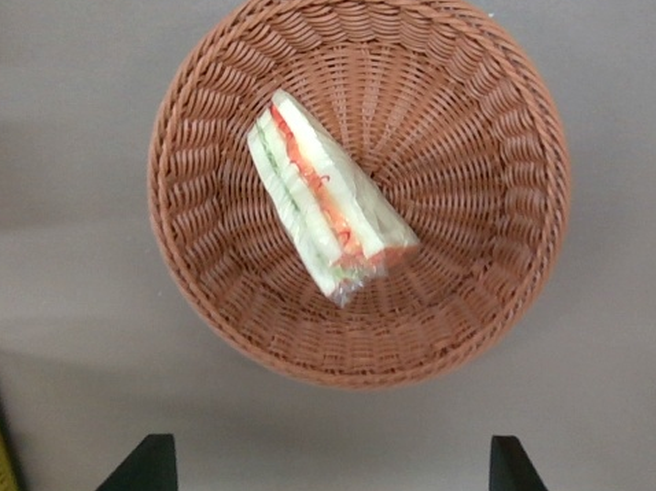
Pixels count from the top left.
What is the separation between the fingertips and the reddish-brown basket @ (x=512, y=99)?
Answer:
The fingertips are 27.3 centimetres from the reddish-brown basket @ (x=512, y=99).
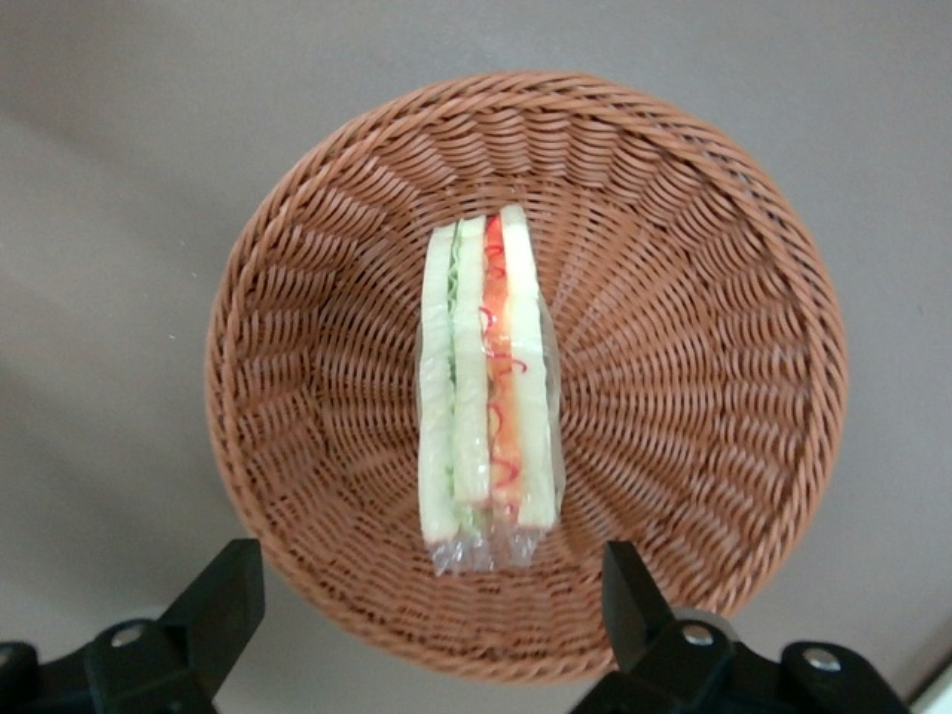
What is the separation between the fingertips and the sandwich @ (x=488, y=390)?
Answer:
The fingertips are 7.1 centimetres from the sandwich @ (x=488, y=390).
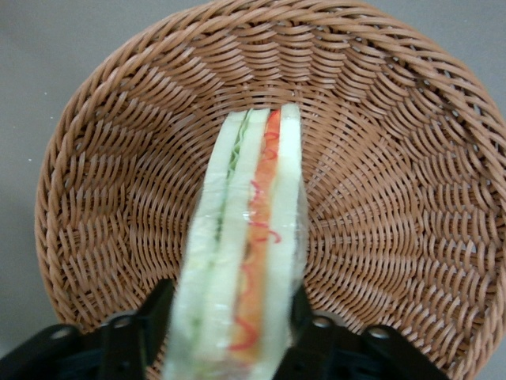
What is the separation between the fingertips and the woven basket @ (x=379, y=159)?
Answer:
The fingertips are 13.1 centimetres from the woven basket @ (x=379, y=159).
